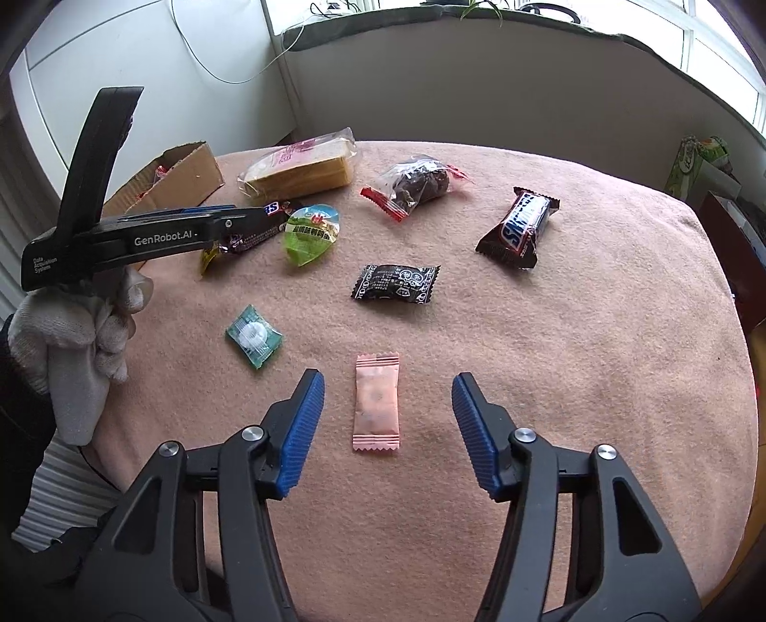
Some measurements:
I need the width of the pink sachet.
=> About 2.1 cm.
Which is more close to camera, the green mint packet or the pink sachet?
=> The pink sachet.
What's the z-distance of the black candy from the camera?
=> About 17.1 cm.
